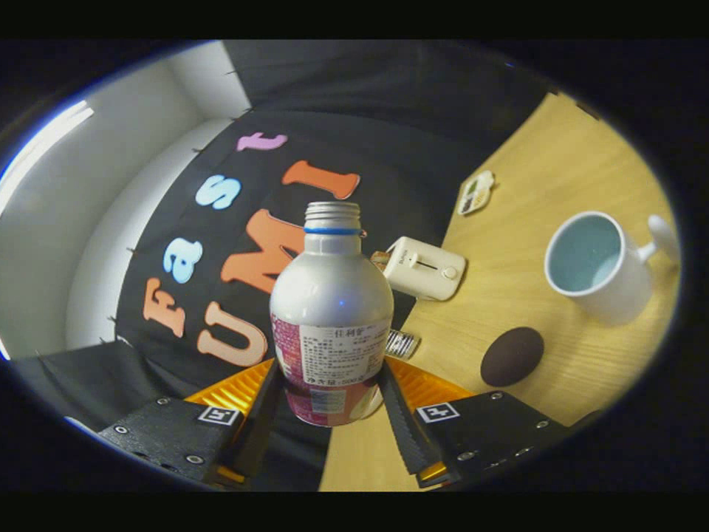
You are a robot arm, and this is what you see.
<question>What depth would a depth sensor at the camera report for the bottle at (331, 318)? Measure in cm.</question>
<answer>Roughly 9.5 centimetres.</answer>
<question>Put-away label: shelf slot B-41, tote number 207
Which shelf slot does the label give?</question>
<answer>B-41</answer>
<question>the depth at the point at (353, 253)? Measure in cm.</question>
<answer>Roughly 10.9 centimetres.</answer>
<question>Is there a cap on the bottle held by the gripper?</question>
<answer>No, the bottle has no cap on it.</answer>
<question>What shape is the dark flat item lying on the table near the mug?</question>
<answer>Round or oval</answer>
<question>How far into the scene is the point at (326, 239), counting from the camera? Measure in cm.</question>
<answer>Roughly 10.3 centimetres.</answer>
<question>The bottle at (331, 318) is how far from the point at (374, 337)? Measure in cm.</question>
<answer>Roughly 2.6 centimetres.</answer>
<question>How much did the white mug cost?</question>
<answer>Can't tell from the photo</answer>
